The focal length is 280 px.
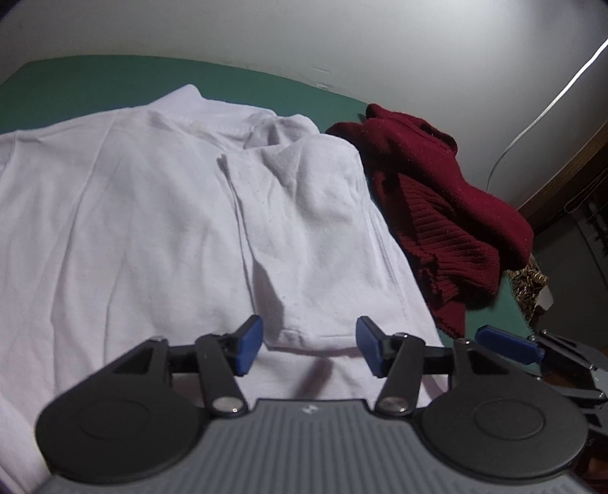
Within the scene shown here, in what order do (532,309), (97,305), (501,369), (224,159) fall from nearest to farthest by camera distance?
(501,369) < (97,305) < (224,159) < (532,309)

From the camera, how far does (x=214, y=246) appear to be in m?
0.169

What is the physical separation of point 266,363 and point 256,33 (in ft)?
1.493

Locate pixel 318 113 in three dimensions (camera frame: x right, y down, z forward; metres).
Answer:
(0.008, -0.206, 0.380)

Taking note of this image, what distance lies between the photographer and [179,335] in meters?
0.131

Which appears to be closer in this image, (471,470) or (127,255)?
(471,470)

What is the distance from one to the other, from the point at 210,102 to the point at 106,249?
8.94 inches

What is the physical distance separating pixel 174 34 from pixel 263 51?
15.1cm

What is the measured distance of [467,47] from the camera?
1.332 feet

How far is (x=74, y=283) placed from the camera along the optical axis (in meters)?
0.122

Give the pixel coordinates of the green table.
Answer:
[95,82]

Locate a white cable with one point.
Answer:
(548, 108)

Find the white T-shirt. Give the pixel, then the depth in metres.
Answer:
(125, 228), 0.149 metres

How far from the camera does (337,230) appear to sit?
0.230 metres

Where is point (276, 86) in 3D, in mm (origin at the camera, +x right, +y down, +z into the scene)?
(-56, -259, 381)

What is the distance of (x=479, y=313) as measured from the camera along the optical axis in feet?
0.952

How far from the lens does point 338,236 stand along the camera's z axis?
228mm

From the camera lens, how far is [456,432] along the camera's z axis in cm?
4.8

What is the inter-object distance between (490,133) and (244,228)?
791 mm

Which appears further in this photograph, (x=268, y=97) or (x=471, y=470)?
(x=268, y=97)
